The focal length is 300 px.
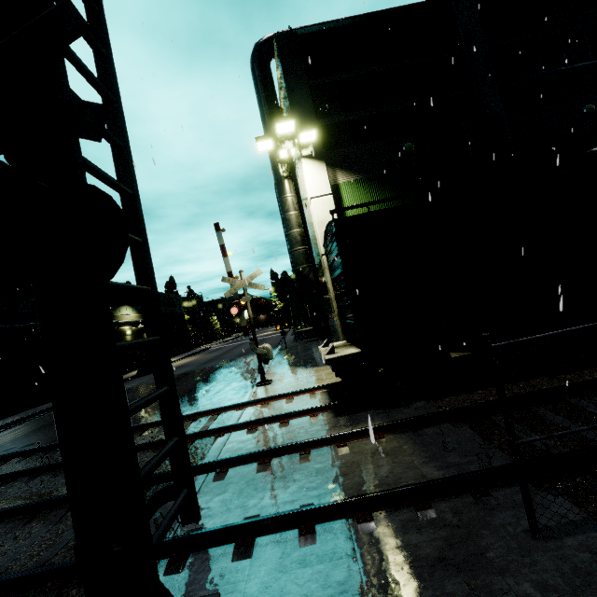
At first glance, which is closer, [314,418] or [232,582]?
[232,582]

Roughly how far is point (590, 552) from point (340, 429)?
4.35m

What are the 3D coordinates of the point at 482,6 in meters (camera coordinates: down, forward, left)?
(-13.05, 13.37, -8.25)

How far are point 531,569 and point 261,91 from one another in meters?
17.0

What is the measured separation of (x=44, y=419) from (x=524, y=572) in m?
23.5

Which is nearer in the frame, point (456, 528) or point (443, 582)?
point (443, 582)

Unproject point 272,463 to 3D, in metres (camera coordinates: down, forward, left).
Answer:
(3.22, 5.84, 0.50)

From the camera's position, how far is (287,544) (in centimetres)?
368

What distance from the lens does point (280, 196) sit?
45.5 feet

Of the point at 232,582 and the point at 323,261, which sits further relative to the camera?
the point at 323,261

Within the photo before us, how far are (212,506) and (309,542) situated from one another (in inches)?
77.4

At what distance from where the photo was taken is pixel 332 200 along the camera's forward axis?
1276 centimetres

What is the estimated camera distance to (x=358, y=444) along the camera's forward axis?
19.2 feet

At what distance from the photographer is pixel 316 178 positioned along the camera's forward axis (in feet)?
42.0

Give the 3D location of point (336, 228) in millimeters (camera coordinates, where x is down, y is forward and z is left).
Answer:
(-1807, 7660, -969)

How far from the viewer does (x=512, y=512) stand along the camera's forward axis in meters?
3.44

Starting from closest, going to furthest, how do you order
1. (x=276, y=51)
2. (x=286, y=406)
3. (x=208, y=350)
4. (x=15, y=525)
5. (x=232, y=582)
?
(x=232, y=582), (x=15, y=525), (x=286, y=406), (x=276, y=51), (x=208, y=350)

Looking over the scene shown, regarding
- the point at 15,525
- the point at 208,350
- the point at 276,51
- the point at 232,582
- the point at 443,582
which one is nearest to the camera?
the point at 443,582

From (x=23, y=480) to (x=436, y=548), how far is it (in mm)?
10409

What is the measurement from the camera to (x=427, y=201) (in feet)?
25.2

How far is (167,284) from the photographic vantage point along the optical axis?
63.5 m

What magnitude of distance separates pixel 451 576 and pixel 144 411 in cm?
1449

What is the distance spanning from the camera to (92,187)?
183 centimetres
